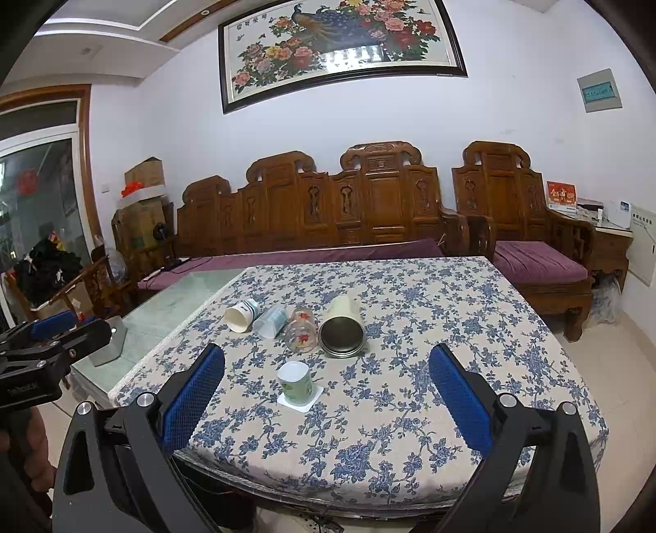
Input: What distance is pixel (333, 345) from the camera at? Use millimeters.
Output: 487 mm
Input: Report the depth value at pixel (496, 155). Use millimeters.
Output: 1219 mm
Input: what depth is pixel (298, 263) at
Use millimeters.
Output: 1409 mm
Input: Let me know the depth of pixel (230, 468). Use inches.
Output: 11.1 in
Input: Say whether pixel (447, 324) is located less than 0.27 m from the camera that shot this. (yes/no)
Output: no
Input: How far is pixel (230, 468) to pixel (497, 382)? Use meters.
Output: 0.453 m
